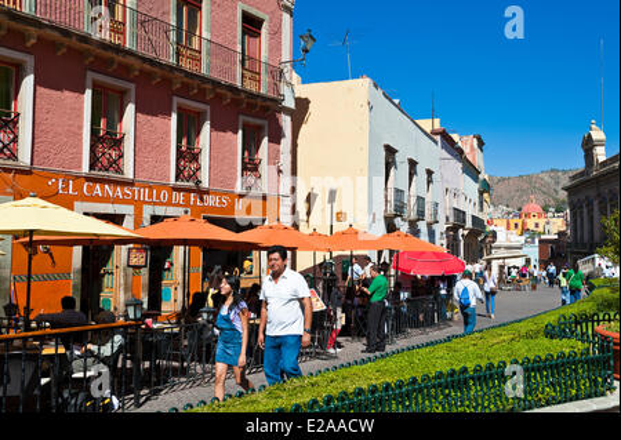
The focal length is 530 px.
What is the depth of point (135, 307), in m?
7.021
